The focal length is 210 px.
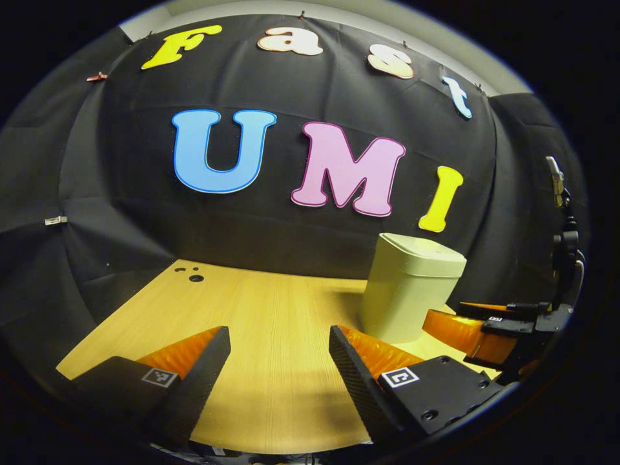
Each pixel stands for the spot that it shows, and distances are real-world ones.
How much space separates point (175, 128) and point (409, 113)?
2.673 feet

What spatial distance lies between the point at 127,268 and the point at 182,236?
30.8 cm

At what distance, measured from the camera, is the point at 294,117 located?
553mm

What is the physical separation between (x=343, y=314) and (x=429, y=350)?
1.010 feet

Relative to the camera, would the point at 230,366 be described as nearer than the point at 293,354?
Yes

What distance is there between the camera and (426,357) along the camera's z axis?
396mm

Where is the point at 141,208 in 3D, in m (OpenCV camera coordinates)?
(-0.612, -0.108, 0.570)

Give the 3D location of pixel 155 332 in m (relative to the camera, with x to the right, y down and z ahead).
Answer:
(-0.342, 0.264, 0.323)

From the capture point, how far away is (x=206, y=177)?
1.888 feet

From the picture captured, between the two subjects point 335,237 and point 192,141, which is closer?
point 192,141

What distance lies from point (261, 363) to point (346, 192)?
59.3cm

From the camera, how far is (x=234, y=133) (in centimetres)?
54.3

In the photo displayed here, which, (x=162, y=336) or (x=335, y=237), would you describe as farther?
(x=335, y=237)

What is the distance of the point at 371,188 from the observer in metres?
0.659

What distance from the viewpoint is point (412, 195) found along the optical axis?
684 millimetres

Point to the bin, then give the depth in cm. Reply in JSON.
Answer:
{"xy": [407, 290], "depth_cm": 38.9}

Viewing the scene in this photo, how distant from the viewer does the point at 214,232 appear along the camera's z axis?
2.188ft

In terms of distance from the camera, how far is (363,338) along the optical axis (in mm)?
126
